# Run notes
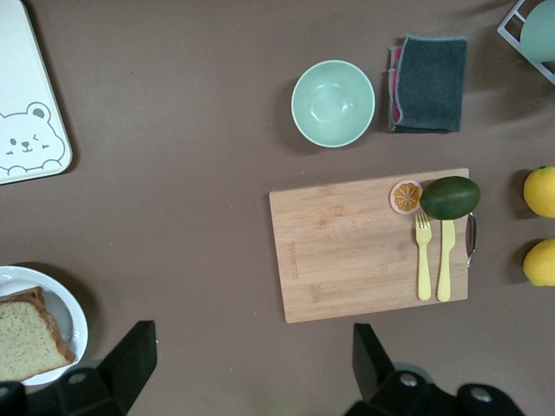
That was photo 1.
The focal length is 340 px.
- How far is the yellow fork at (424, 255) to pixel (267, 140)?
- 32.8 centimeters
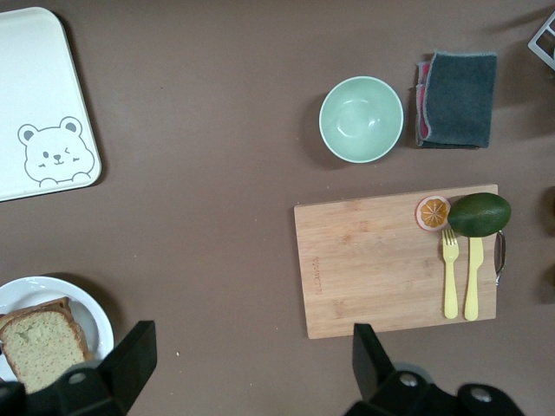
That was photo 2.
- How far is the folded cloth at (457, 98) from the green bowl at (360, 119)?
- 14.6 centimeters
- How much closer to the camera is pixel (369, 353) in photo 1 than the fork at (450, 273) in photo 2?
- 43.5 centimeters
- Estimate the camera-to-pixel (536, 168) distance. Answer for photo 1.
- 53.9 centimeters
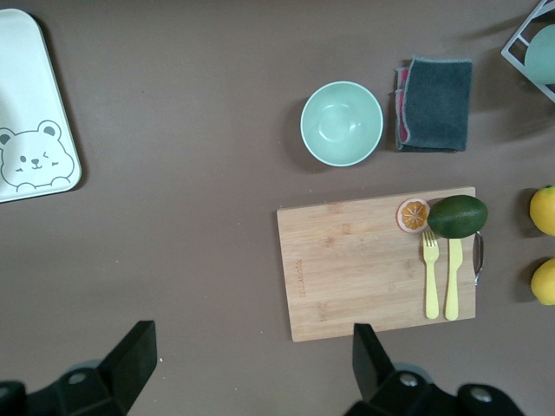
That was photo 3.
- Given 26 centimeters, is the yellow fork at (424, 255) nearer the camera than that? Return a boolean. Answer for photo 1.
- False
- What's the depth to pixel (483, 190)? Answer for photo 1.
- 56.2 centimeters
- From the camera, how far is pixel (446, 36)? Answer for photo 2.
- 50.2 centimeters
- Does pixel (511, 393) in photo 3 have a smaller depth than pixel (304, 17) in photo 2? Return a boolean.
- False
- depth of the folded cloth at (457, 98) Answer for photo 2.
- 49.9 centimeters
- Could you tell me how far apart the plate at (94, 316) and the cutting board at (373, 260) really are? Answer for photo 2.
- 48.3 centimeters
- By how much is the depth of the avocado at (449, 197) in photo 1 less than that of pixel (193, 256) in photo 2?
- 7.8 centimeters
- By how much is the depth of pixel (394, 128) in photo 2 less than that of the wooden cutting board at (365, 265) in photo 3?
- 8.0 centimeters
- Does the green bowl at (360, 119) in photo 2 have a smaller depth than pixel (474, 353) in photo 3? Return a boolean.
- True
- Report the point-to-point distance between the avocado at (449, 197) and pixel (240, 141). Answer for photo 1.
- 32.9 centimeters
